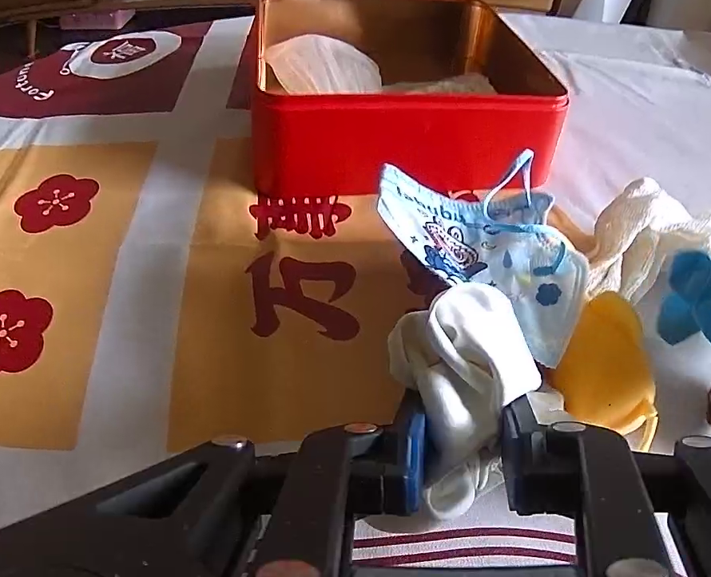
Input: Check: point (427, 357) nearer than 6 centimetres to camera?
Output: No.
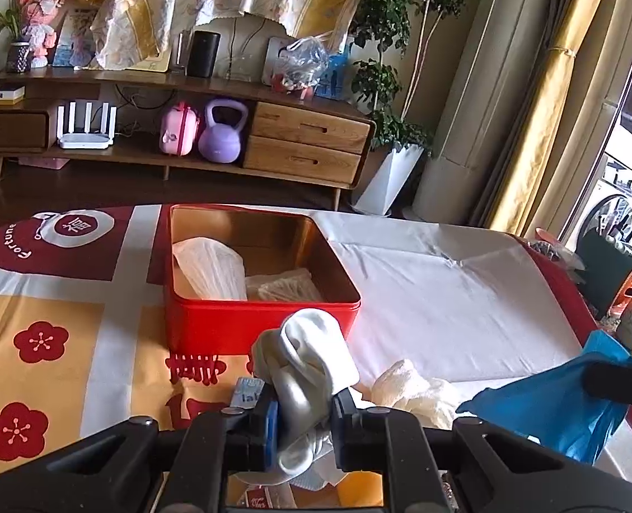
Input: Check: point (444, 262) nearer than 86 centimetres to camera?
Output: Yes.
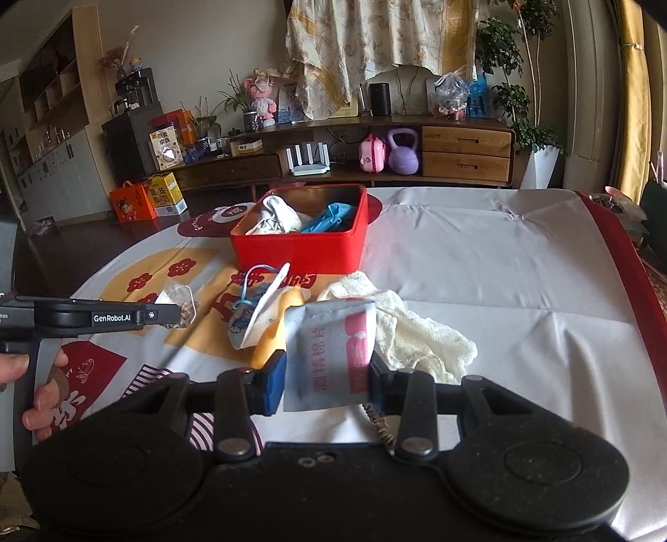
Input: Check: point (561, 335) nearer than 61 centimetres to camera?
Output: Yes.
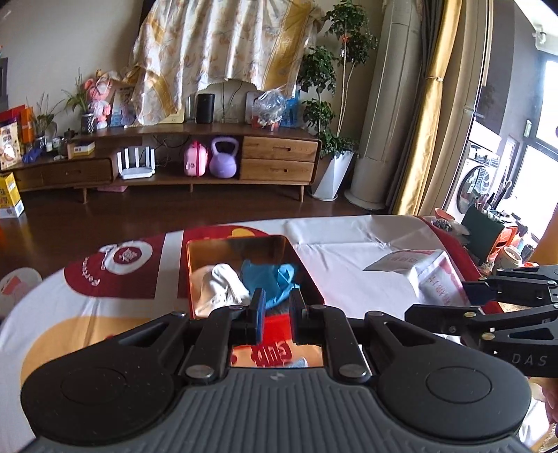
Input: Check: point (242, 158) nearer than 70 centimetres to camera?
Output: No.
